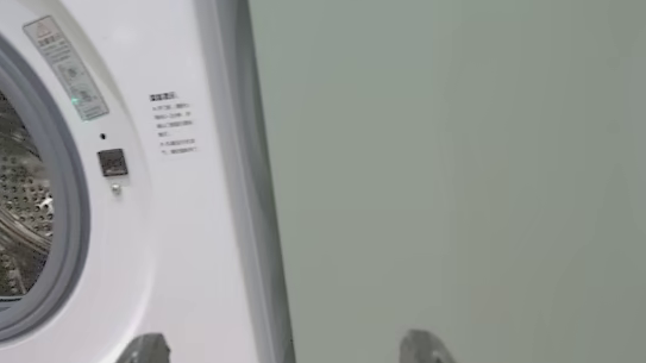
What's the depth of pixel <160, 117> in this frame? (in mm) 475 millimetres.
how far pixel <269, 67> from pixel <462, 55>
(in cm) 14.5 centimetres.
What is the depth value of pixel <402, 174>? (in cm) 49.6 centimetres.
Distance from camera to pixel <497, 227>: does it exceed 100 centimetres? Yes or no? No.
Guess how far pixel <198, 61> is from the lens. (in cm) 46.4 centimetres.
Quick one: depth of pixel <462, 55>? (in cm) 47.1 centimetres.
